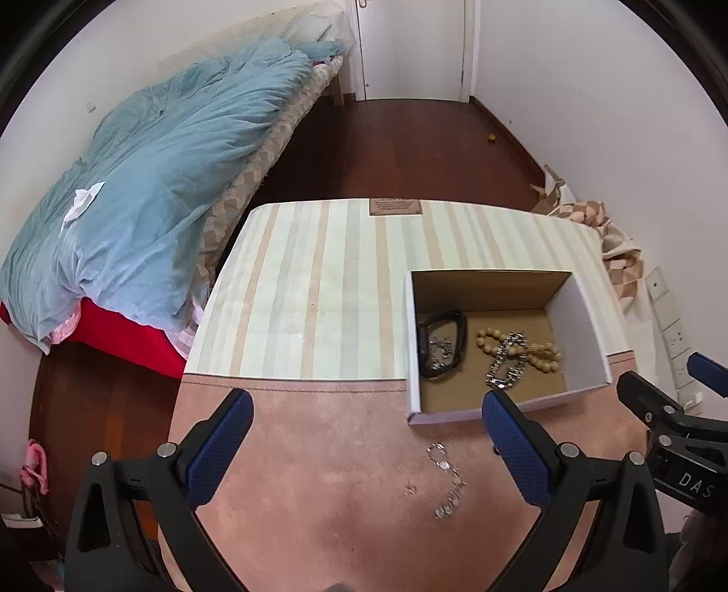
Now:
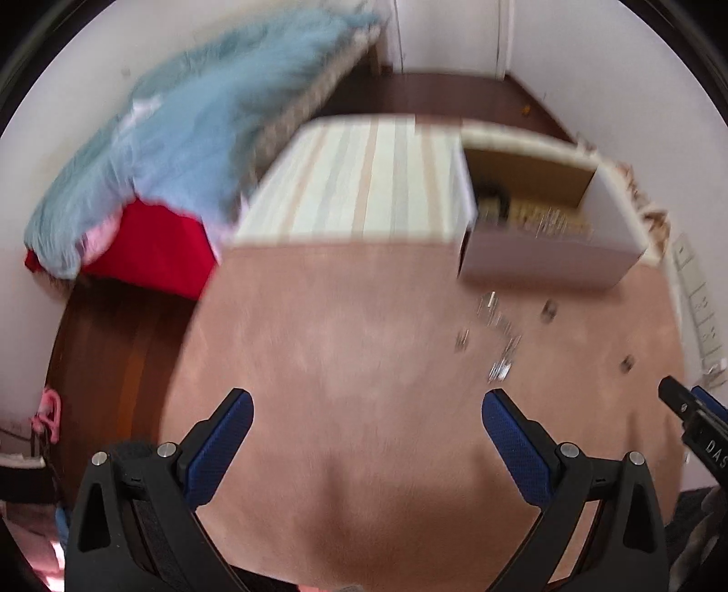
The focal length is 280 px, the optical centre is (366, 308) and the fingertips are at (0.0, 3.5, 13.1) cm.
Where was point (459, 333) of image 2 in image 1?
[408, 483]
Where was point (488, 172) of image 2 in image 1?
[443, 294]
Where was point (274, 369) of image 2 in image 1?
[244, 508]
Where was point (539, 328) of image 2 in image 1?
[489, 465]
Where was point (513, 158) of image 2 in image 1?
[469, 275]
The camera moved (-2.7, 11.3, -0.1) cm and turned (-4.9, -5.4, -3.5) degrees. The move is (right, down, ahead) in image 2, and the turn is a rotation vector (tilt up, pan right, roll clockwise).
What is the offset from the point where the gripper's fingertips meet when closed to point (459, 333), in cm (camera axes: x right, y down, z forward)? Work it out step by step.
Match in image 1: (408, 483)
Lens distortion: too large to triangulate
Estimated depth: about 21.7 cm
Right of the camera: about 7.5 cm
Down from the camera: about 2.0 cm
Offset = (right, down, depth) - fingertips = (7.5, 2.0, 21.7) - (0.0, 3.5, 13.1) = (7.5, -1.5, 8.6) cm
Would the fingertips close on that exact spot? no
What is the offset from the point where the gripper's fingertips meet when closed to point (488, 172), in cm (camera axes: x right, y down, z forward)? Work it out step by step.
Match in image 1: (443, 294)
Lens distortion: too large to triangulate
Estimated depth: about 25.1 cm
Right of the camera: about 12.9 cm
Down from the camera: about -14.4 cm
Offset = (right, down, depth) - fingertips = (12.9, -14.4, 25.1) - (0.0, 3.5, 13.1) = (12.9, -17.9, 12.0) cm
Would the fingertips close on that exact spot? no
